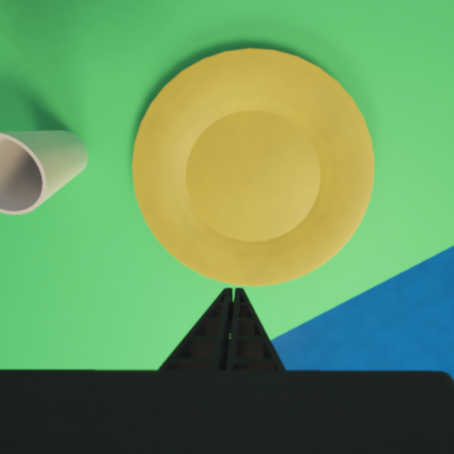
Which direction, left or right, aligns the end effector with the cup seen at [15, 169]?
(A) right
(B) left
B
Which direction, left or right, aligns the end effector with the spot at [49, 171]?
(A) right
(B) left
B
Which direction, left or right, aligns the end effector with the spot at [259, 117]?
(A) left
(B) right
B
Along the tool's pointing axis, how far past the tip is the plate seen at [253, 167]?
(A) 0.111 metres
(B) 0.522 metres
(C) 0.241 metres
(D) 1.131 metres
C
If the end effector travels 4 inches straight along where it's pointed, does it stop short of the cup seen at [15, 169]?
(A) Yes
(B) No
A
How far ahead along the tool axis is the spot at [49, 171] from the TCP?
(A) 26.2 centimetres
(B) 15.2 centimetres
B
